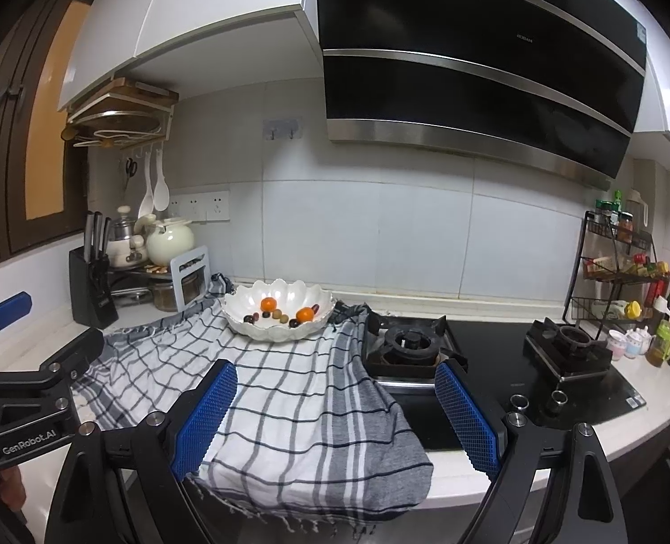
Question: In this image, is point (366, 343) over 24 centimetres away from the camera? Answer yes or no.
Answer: Yes.

